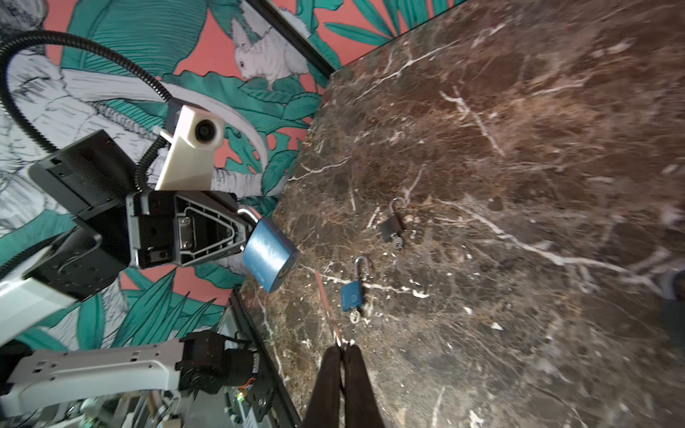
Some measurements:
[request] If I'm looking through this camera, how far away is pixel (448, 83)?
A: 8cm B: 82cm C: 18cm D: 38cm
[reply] D
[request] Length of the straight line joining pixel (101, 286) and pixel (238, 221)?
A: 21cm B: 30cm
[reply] A
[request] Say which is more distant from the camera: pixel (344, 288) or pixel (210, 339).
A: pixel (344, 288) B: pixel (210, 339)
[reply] B
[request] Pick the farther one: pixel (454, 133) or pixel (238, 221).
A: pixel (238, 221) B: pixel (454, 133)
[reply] B
